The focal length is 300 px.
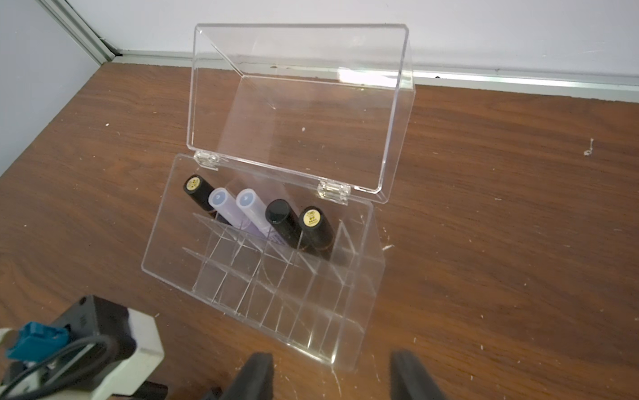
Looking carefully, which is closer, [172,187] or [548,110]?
[548,110]

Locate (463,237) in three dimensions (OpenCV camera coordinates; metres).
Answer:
(0.128, 0.031, 0.270)

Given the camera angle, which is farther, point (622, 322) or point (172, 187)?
point (172, 187)

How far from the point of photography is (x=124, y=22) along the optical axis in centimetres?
55.5

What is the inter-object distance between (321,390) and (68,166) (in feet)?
1.69

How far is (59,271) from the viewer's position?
374 millimetres

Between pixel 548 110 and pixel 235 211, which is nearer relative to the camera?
pixel 235 211

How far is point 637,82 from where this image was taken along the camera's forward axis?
292 millimetres

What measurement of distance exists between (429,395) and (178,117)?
0.50 metres

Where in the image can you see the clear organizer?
(259, 294)

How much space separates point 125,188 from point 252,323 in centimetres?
28.5

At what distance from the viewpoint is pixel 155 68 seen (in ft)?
1.87

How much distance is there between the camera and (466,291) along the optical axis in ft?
0.82

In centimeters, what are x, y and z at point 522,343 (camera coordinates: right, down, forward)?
(14.9, 9.8, 22.3)

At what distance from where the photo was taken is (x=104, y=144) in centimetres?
48.5

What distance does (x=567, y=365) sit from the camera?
0.21 meters

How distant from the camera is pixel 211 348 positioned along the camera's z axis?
0.28 meters

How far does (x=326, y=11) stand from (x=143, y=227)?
1.125 ft
